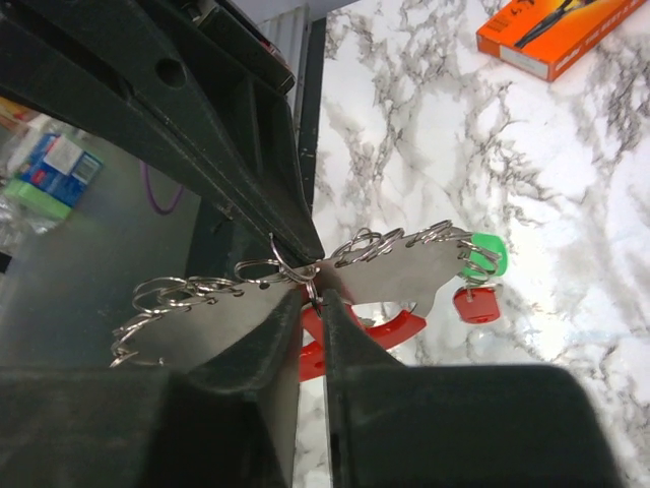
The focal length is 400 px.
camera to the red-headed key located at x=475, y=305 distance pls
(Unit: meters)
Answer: 0.192 meters
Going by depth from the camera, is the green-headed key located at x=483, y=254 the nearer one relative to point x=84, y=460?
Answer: no
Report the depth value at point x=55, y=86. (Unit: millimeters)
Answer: 122 millimeters
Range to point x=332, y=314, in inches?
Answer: 4.5 inches
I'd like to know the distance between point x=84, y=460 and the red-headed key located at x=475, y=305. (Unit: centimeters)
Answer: 18.6 centimeters
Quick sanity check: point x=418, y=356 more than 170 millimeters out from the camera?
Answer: yes
